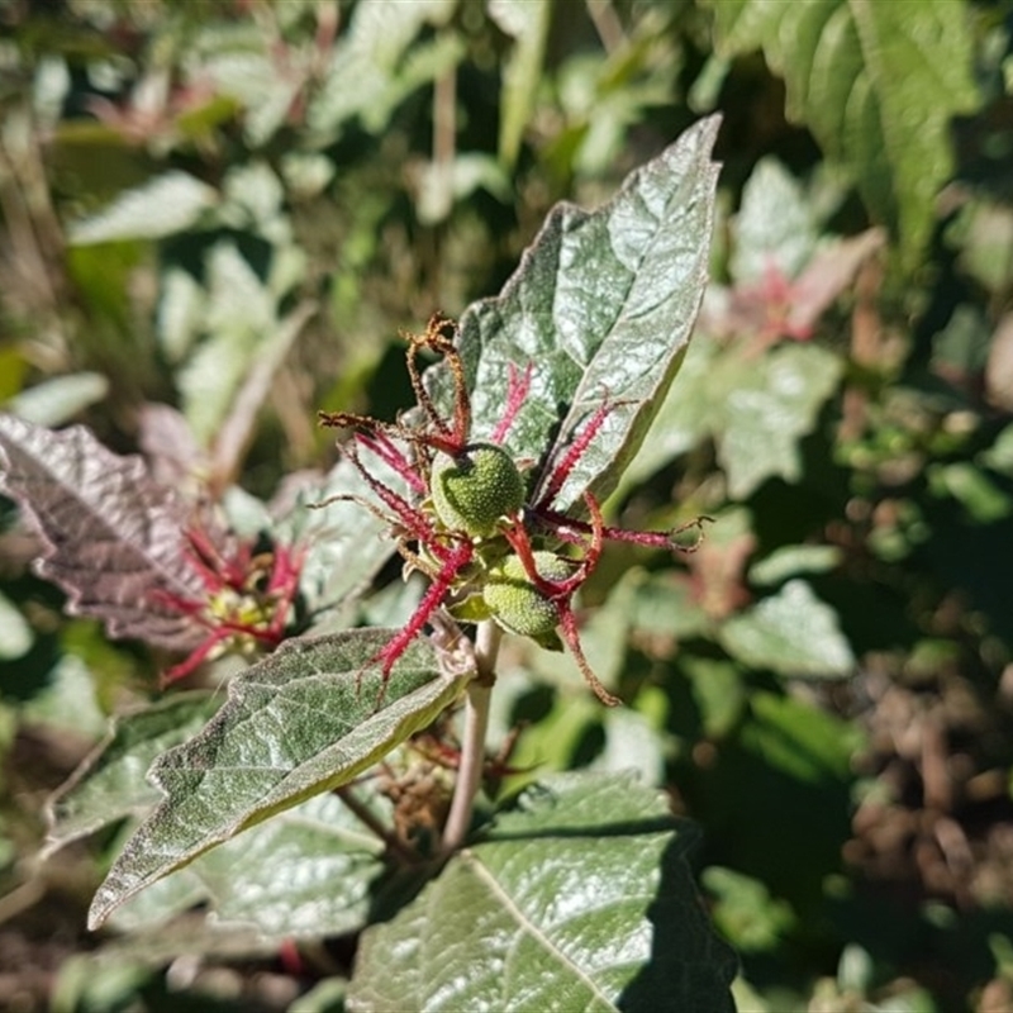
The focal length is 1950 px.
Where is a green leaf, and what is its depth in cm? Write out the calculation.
Position in the image: (598, 315)
Opposite edges: (518, 456), (712, 118)
Size in the image = √((712 − 518)² + (456 − 118)²) = 390 px
Physical size ≈ 4.5 cm
Distance = focal length × physical size / size in the image = 1950 × 4.5 / 390 = 22.5 cm
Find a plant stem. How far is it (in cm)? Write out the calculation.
Position in the image: (474, 738)
Opposite edges: (453, 850), (491, 622)
Size in the image = √((491 − 453)² + (850 − 622)²) = 231 px
Physical size ≈ 2.7 cm
Distance = focal length × physical size / size in the image = 1950 × 2.7 / 231 = 22.8 cm
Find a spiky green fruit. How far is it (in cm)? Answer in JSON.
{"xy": [475, 488], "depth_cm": 19.4}
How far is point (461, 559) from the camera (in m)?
0.200
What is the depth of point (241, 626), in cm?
24.8
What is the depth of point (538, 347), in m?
0.226
